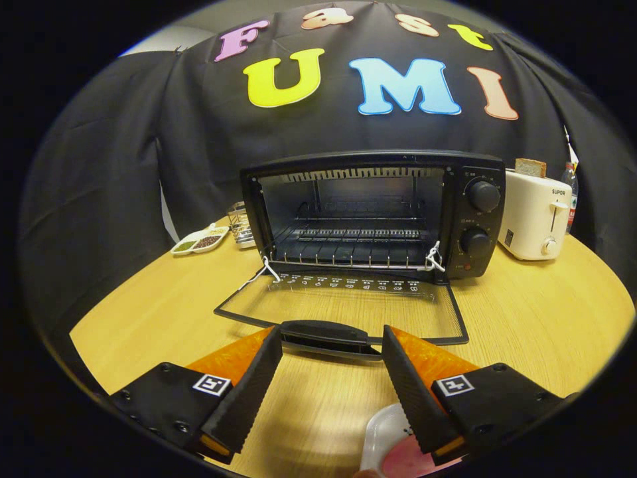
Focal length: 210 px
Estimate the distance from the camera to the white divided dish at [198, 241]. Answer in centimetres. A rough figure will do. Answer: 48
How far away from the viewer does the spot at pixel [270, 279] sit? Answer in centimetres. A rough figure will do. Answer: 31
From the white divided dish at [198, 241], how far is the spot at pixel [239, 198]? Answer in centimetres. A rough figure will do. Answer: 37
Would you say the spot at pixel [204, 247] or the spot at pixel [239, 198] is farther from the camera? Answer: spot at pixel [239, 198]
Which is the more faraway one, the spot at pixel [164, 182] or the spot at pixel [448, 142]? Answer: spot at pixel [164, 182]
